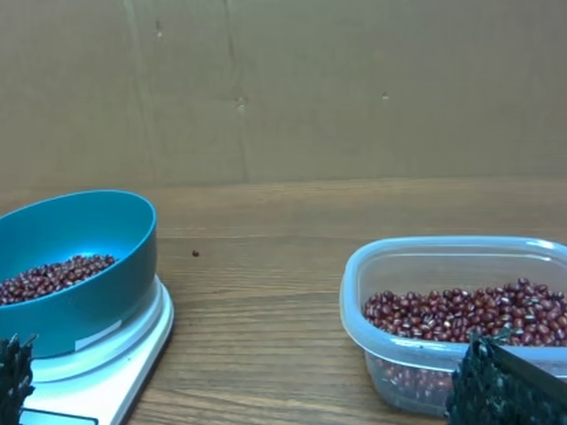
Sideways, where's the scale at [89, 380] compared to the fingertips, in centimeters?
left 11.3

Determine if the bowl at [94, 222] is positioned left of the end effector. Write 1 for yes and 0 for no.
1

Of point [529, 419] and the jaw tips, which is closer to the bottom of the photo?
point [529, 419]

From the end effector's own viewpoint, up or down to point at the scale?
down

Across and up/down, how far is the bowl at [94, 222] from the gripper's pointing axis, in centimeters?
left 14.6, then down 12.3

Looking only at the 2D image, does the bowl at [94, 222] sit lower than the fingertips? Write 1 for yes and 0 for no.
0

